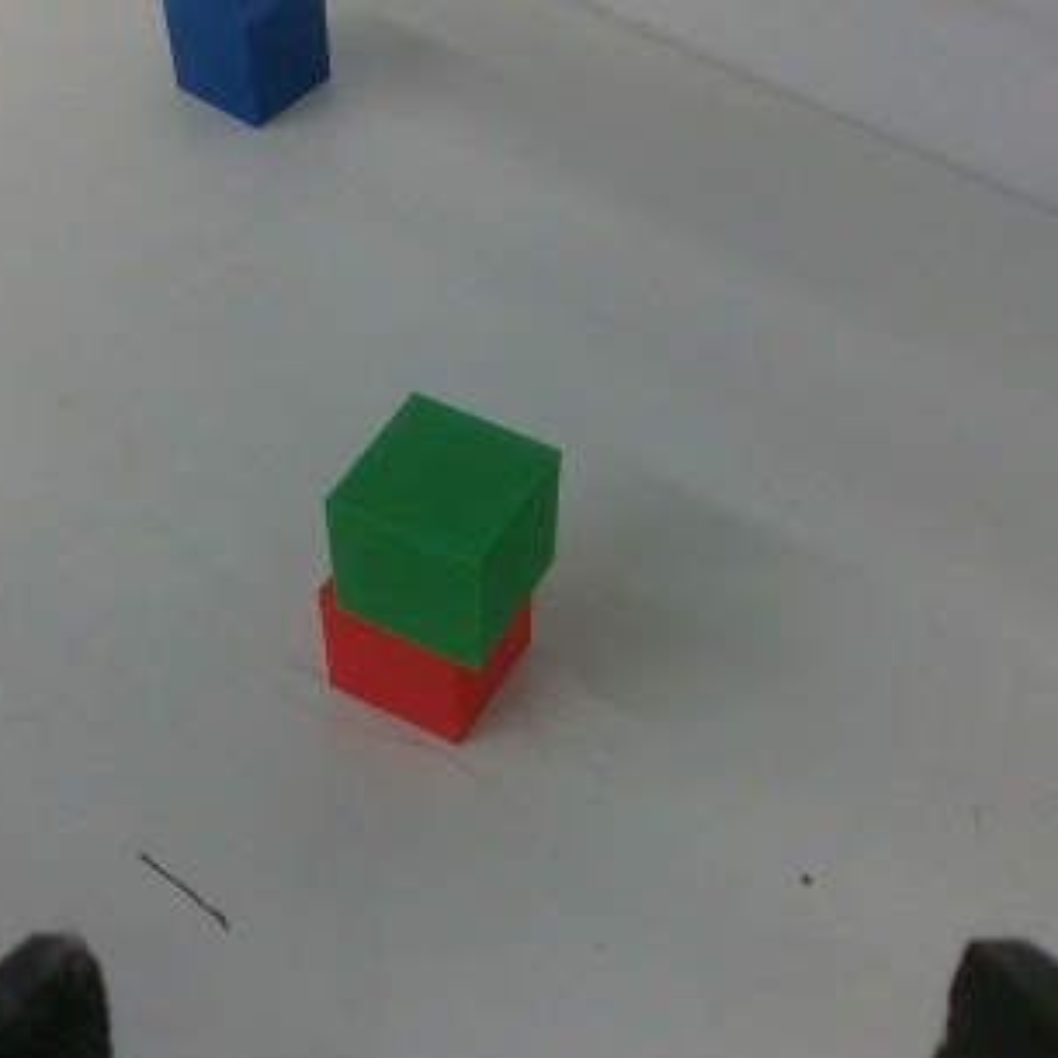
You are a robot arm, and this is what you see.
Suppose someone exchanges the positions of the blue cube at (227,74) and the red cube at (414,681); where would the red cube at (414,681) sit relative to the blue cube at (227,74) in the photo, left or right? left
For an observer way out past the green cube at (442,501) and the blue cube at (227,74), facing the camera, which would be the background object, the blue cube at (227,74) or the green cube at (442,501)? the green cube
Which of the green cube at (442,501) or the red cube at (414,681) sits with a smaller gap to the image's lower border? the red cube
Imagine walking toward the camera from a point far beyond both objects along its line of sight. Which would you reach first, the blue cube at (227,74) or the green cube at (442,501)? the blue cube
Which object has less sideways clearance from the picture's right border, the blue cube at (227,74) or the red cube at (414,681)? the red cube
